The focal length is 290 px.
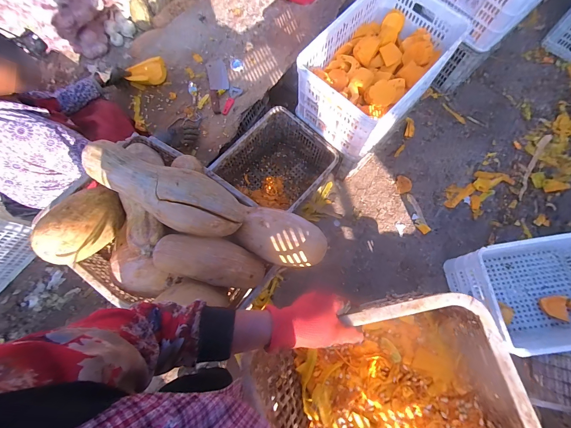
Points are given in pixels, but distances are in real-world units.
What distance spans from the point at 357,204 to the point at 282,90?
2.413 feet

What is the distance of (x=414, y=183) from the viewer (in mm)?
1350

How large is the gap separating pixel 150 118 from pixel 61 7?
1003 mm

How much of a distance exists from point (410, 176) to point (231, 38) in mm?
1080

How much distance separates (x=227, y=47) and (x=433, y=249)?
1.32 metres

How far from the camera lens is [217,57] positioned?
4.357 feet

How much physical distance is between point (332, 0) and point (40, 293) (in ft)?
6.32

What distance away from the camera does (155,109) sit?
48.55 inches

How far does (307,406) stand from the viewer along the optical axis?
23.39 inches

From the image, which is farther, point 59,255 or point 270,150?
point 270,150

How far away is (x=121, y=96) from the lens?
1261mm

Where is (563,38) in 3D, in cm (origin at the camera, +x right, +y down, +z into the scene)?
(143.2, -90.7, 147.2)

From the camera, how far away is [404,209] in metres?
1.32

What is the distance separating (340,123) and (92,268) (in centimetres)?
87.5

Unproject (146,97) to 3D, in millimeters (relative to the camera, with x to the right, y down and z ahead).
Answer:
(-615, -515, 1264)

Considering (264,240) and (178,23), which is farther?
(178,23)

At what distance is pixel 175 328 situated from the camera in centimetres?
34.5

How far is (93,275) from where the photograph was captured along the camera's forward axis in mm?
698

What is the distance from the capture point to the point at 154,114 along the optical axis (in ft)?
4.02

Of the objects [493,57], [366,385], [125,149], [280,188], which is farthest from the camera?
[493,57]

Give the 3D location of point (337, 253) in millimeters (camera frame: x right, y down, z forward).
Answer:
(237, 180, 1294)

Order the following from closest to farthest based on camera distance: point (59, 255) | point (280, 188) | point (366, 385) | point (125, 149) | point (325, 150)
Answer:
point (366, 385), point (59, 255), point (125, 149), point (325, 150), point (280, 188)

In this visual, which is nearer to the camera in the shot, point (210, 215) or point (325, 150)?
point (210, 215)
